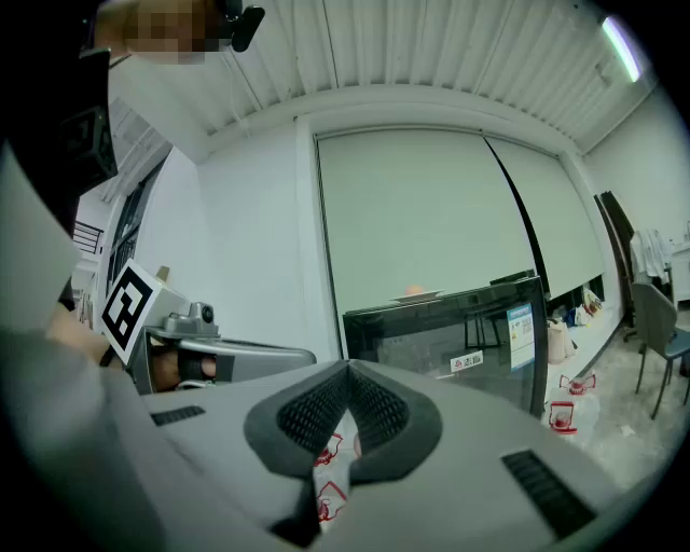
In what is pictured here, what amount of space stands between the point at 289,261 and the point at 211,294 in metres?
0.606

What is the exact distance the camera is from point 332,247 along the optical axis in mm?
1004

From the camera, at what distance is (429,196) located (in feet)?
3.387

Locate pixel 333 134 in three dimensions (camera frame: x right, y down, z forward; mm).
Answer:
(-126, -1269, 1158)

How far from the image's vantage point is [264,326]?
2.613ft

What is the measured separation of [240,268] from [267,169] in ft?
2.377

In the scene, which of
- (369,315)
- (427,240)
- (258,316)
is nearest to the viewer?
(369,315)

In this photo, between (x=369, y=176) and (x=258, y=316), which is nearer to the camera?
(x=258, y=316)

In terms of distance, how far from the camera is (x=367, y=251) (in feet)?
3.257

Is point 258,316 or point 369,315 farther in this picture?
point 258,316

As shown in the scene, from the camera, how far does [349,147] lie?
1.136 metres

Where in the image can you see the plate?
(415, 297)

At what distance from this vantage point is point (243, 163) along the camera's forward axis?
40.16 inches

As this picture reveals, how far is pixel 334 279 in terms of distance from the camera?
38.33 inches

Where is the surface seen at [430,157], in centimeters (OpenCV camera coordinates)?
(68.4, -99.4, 108.2)

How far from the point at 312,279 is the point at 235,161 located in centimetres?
128.8

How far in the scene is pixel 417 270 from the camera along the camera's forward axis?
962 mm

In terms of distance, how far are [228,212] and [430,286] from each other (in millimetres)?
1451
